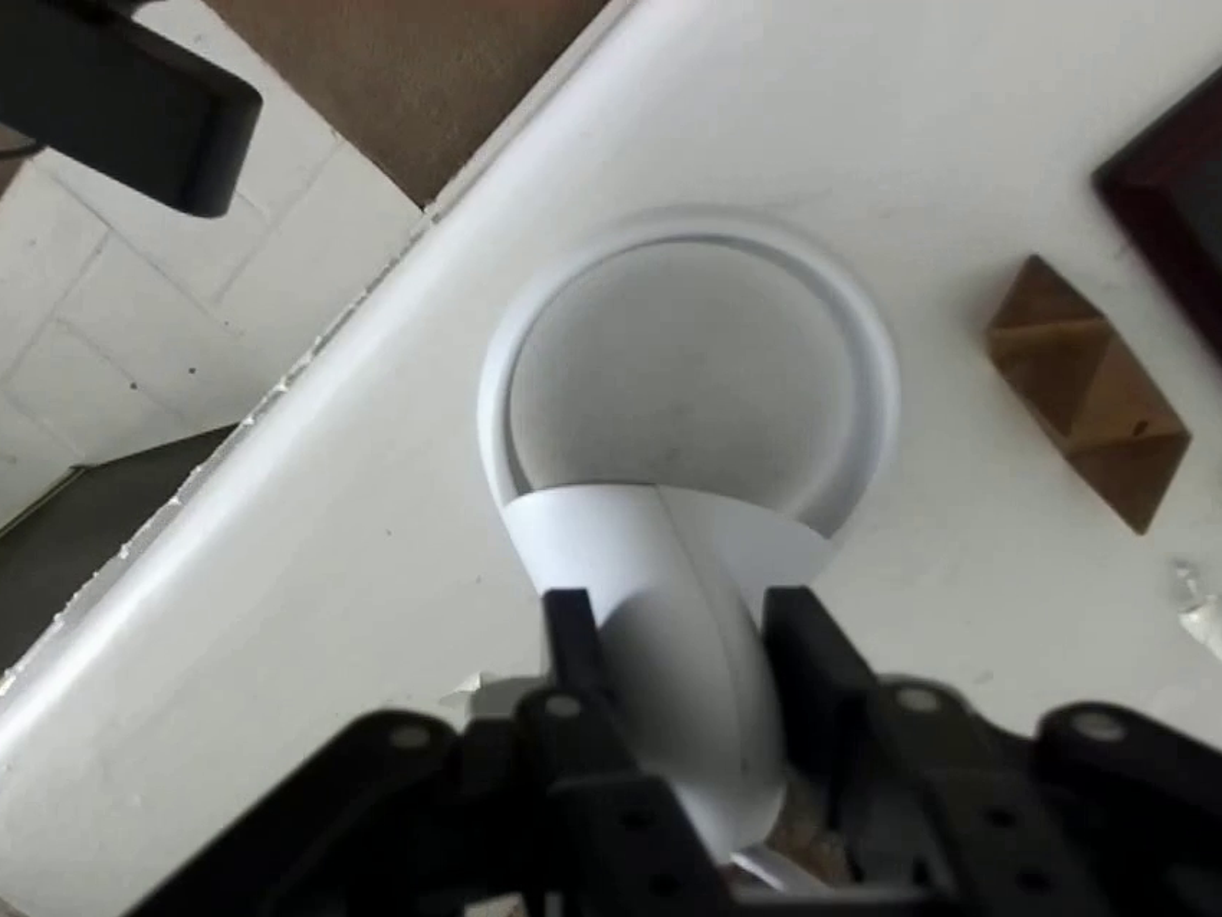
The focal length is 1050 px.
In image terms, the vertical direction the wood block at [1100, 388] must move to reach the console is down.
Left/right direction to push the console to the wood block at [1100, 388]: right.
